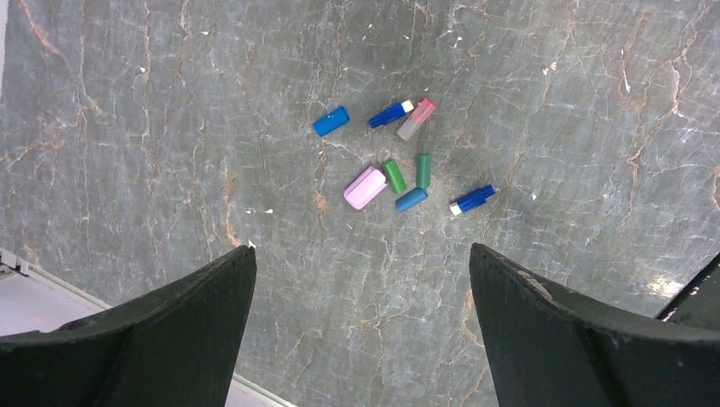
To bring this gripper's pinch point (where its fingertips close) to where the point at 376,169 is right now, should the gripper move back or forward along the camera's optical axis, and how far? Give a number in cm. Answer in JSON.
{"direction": "forward", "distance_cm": 18.2}

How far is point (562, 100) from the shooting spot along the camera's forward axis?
30.0 cm

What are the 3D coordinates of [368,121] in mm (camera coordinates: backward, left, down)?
(-334, -2, -75)

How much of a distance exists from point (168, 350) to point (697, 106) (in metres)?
0.381

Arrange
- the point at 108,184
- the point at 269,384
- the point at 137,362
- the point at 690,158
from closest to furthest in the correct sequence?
1. the point at 137,362
2. the point at 690,158
3. the point at 108,184
4. the point at 269,384

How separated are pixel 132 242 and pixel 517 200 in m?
0.425

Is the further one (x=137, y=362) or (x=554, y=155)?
(x=554, y=155)

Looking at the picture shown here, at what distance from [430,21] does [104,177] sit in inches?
14.96

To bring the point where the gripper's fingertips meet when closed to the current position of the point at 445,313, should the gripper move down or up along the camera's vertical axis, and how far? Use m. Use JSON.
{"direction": "down", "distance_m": 0.095}

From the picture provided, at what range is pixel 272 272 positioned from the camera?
405 millimetres

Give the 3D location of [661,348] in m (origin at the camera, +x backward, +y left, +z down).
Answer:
(-0.052, -0.042, 0.020)

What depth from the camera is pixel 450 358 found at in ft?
1.307

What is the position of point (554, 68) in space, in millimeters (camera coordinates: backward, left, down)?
(-294, -152, -110)

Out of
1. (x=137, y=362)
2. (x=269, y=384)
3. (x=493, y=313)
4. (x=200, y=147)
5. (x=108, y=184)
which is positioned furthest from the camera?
(x=269, y=384)

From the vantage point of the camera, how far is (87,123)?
15.27 inches

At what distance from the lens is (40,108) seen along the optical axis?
0.393m

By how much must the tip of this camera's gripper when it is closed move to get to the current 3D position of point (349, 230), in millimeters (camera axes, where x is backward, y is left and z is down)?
(-223, 15, 7)

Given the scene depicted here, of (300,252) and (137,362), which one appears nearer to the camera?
(137,362)

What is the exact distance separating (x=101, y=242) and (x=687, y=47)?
0.605m

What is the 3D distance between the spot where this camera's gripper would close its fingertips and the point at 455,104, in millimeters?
212

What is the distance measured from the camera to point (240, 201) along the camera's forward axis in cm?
38.4

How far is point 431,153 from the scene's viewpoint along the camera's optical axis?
1.092 feet

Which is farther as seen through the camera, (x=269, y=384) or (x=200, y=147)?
(x=269, y=384)

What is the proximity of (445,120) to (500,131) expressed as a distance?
1.90 inches

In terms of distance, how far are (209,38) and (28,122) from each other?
24.4cm

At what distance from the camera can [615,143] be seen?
0.303 metres

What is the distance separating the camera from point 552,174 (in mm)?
320
